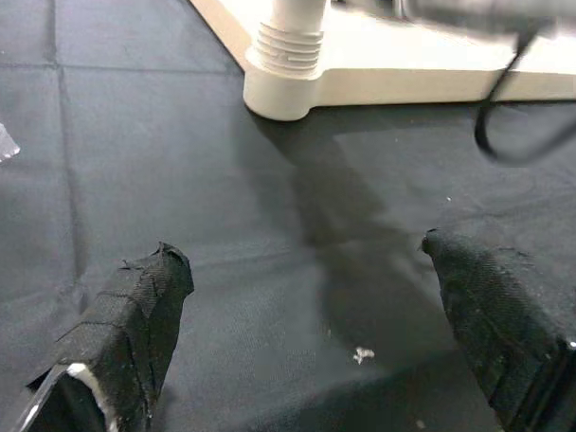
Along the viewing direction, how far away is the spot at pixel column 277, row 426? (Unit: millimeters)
Approximately 164 millimeters.

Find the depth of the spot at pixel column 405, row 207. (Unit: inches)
Approximately 11.4 inches.

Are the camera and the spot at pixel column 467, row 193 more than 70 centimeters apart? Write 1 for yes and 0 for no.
0

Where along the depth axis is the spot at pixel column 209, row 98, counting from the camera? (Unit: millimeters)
Approximately 333 millimeters.

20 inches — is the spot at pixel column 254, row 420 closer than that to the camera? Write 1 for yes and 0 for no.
1

